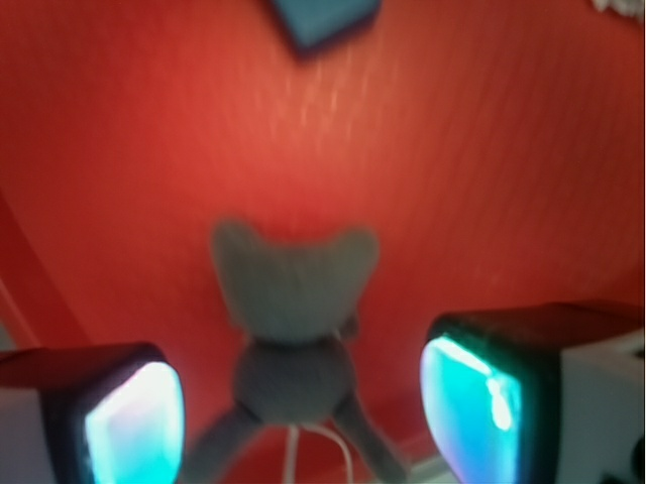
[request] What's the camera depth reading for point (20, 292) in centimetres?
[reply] About 11.0 cm.
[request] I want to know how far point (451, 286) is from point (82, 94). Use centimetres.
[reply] About 14.9 cm.
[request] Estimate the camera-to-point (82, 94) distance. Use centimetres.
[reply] About 10.6 cm.
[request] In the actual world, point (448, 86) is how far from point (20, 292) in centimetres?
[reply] About 16.6 cm.
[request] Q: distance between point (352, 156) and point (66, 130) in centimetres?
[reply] About 9.9 cm.
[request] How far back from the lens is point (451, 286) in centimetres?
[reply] About 12.7 cm.
